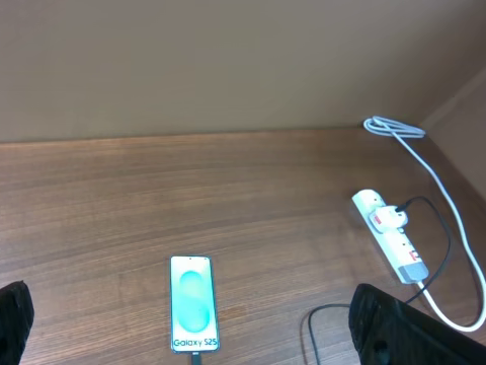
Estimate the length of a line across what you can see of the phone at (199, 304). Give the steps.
Physical size ≈ 6.8 cm
Edges: (171, 304), (215, 304)
Apparent size = 215 - 171 = 44 px
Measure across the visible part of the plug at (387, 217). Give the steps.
Physical size ≈ 6.6 cm
Edges: (371, 223), (404, 212)
Apparent size = sqrt((404 - 371)^2 + (223 - 212)^2) = 35 px
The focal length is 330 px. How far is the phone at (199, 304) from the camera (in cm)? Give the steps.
Depth = focal length * physical size / apparent size = 330 * 6.8 / 44 = 51.0 cm
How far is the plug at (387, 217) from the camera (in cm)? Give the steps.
Depth = focal length * physical size / apparent size = 330 * 6.6 / 35 = 62.2 cm
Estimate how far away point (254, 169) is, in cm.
70.7
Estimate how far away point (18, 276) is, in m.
0.472
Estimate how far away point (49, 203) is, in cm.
54.8
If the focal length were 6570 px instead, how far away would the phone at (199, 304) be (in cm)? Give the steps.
Depth = focal length * physical size / apparent size = 6570 * 6.8 / 44 = 1015.4 cm
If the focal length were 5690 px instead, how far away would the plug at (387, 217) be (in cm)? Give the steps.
Depth = focal length * physical size / apparent size = 5690 * 6.6 / 35 = 1073.0 cm
